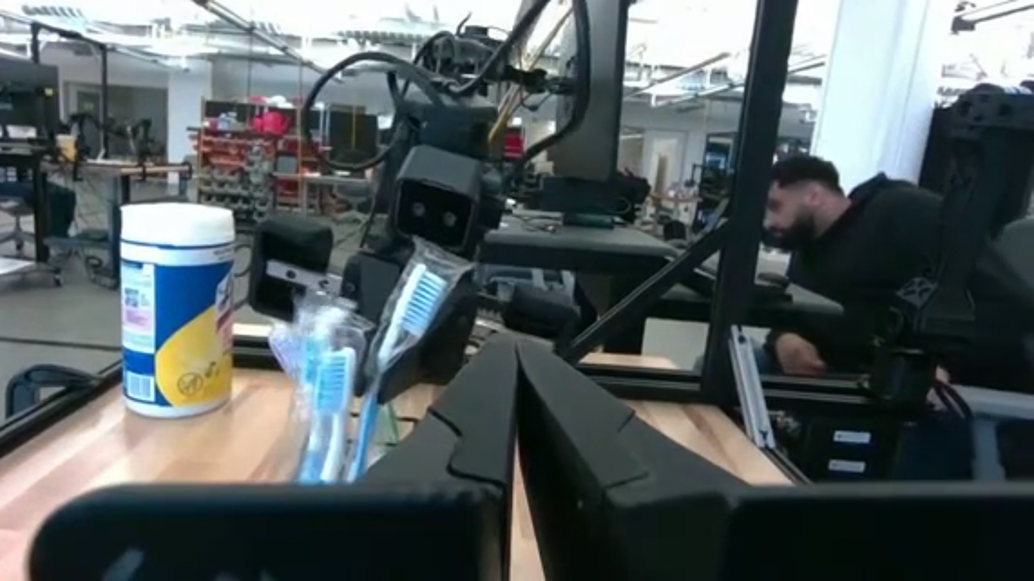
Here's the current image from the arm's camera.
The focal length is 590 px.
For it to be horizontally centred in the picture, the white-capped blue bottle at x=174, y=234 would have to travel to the right.
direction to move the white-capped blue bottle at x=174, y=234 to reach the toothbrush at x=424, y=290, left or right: right
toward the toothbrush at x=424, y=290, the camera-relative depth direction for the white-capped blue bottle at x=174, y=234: closer
